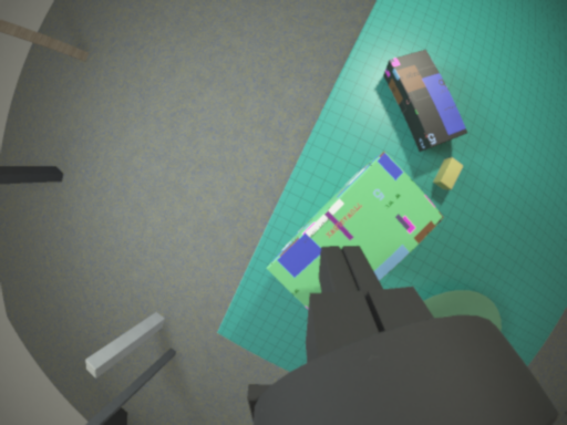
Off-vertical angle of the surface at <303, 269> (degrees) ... 90
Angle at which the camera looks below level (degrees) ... 77
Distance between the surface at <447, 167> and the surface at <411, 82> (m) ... 0.109
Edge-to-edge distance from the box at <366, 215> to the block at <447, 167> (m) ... 0.059
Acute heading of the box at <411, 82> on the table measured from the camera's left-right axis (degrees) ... 68
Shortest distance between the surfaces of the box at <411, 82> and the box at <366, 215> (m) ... 0.069
